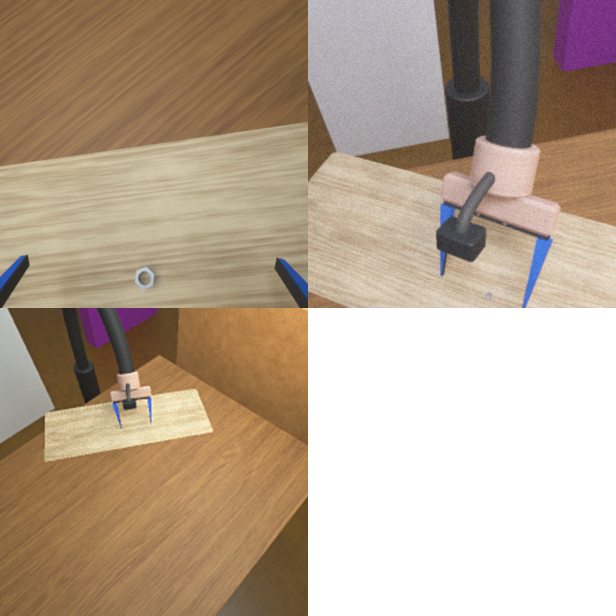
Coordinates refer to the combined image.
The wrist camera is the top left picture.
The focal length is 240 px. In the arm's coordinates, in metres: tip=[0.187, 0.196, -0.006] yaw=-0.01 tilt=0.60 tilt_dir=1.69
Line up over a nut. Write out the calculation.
Nut: pixel (139, 280)
Going straight down, the gripper lands at: (155, 253)
Error right in the image ≈ -0.009 m
Error up in the image ≈ -0.013 m
Image right, in the arm's axes = (cos(yaw), sin(yaw)) = (cos(-0.01), sin(-0.01)) = (1.000, -0.010)
Image up, in the arm's axes = (-sin(yaw), cos(yaw)) = (0.010, 1.000)
Move = error right * image right + error up * image up = -0.009 * (1.000, -0.010) + (-0.013) * (0.010, 1.000) = (-0.009, -0.013) m
Goal = tip + move = (0.187, 0.196) + (-0.009, -0.013) = (0.178, 0.183) m
Length of the move = sqrt((-0.009)^2 + (-0.013)^2) = 0.016 m
Lined up to begin with (within 0.02 m)? 0.016 < 0.02, so yes
